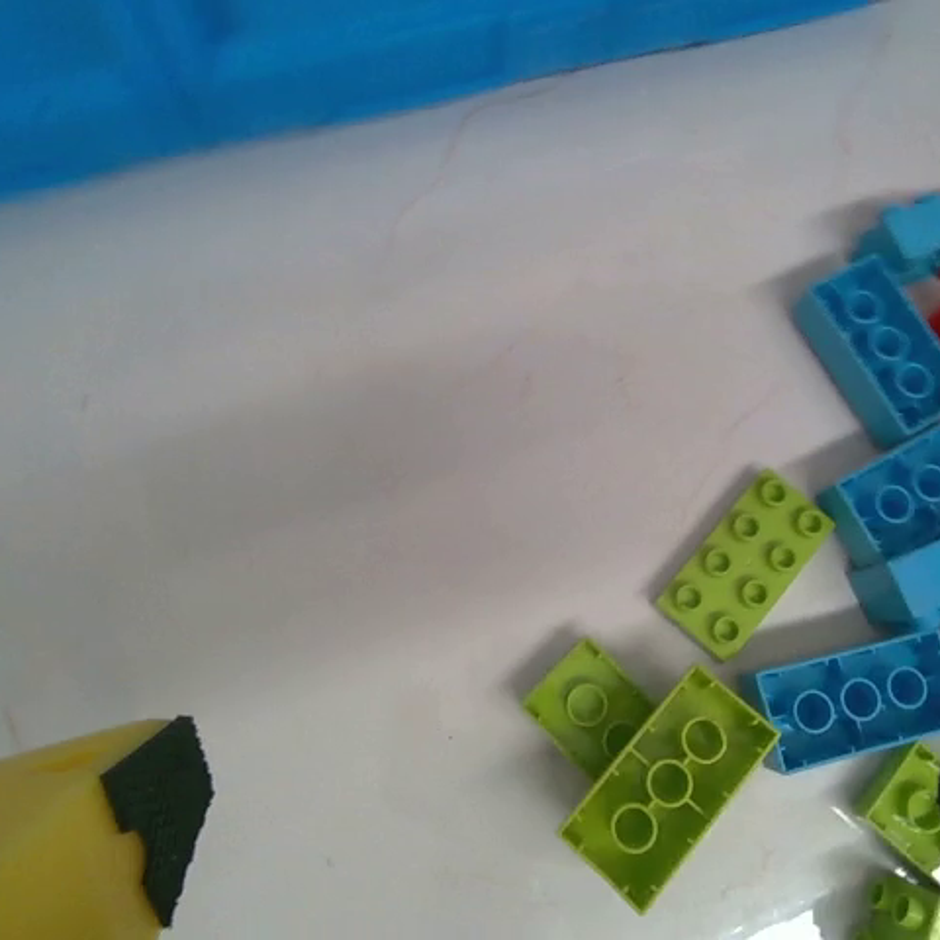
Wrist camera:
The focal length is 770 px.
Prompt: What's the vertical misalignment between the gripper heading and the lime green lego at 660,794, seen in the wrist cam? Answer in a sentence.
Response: Jog 109mm down.

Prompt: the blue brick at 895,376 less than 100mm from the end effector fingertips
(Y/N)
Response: N

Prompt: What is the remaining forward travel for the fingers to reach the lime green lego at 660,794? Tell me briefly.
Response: 91mm along the approach axis.

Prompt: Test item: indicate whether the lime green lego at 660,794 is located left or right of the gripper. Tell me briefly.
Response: Right, that's it.

